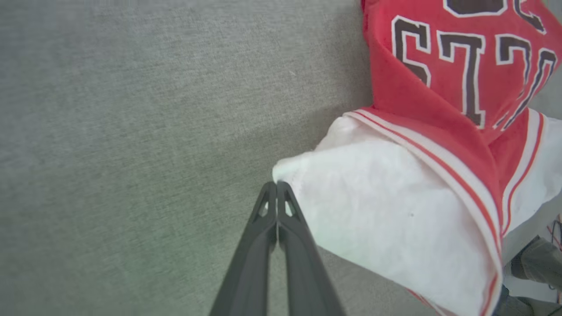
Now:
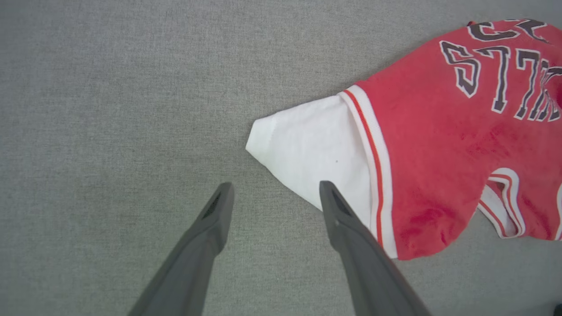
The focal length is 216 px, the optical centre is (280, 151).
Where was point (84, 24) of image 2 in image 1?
out of view
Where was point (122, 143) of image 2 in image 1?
out of view
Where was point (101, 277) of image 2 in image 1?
out of view
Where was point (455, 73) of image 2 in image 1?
moved
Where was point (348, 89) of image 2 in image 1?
moved
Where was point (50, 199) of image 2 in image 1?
out of view
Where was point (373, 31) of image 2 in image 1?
[208, 77]
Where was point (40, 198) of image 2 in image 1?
out of view
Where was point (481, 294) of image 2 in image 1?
out of view
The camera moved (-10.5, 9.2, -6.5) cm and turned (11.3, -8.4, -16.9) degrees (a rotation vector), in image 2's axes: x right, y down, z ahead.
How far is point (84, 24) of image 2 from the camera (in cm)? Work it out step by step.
In image 1: out of view, so can't triangulate
Estimated depth ≈ 17.1 cm
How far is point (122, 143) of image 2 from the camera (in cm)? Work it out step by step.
In image 1: out of view, so can't triangulate
Estimated depth ≈ 15.8 cm
